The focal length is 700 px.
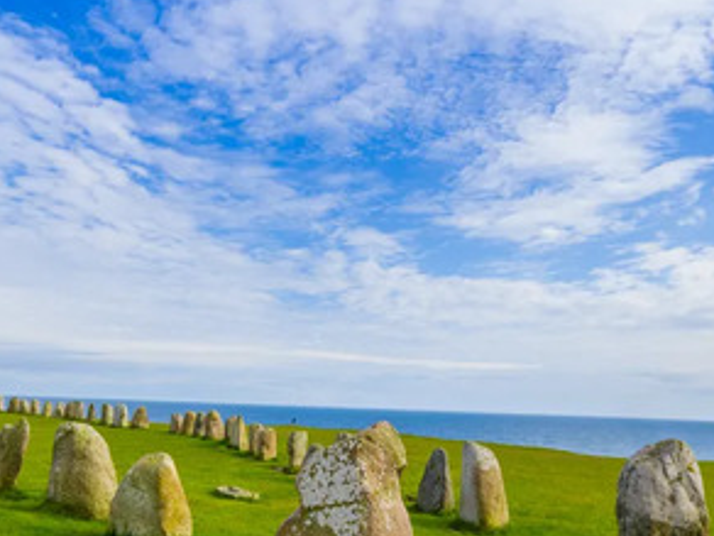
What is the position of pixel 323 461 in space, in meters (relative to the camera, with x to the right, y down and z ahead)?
(-0.47, 2.52, 8.82)

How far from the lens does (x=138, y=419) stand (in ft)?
137

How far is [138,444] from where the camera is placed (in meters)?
29.7

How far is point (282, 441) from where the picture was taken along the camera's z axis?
129 feet

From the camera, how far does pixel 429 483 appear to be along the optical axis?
19.1 meters

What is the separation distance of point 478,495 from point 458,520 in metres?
0.95

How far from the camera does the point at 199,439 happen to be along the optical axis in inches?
1383

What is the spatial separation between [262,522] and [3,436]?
21.5 ft

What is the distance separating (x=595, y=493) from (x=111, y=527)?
17770 mm

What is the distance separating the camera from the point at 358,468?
28.1 ft

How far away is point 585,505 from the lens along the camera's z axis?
836 inches

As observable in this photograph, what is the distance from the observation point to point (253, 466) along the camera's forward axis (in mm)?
25837

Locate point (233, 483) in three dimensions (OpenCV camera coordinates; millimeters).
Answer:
(-3972, 6848, 21201)

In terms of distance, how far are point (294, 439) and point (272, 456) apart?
4.23ft

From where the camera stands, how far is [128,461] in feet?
80.0

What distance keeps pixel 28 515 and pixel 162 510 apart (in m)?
4.07

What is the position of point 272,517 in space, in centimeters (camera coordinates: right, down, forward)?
(-201, 580, 1557)
